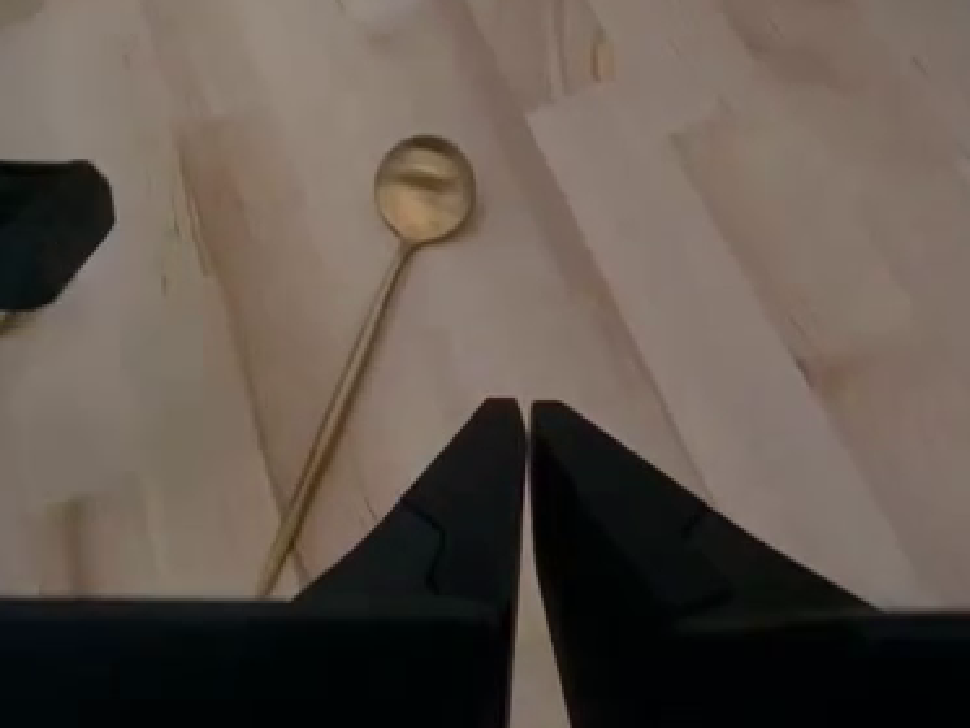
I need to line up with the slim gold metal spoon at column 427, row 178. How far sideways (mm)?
Left by 22 mm
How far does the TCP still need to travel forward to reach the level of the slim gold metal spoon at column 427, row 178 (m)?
0.216 m
